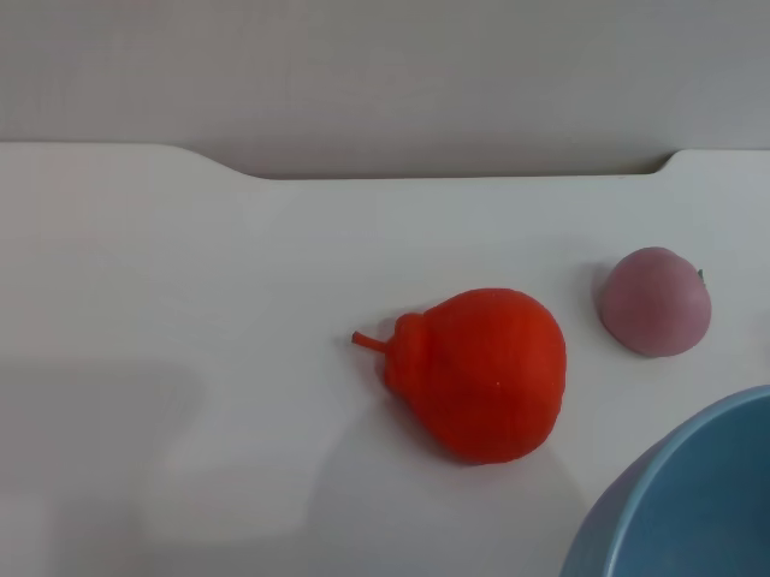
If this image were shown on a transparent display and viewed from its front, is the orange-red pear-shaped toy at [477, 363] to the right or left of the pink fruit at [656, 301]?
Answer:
left
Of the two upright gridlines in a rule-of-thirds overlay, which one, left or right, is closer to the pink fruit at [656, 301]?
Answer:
right
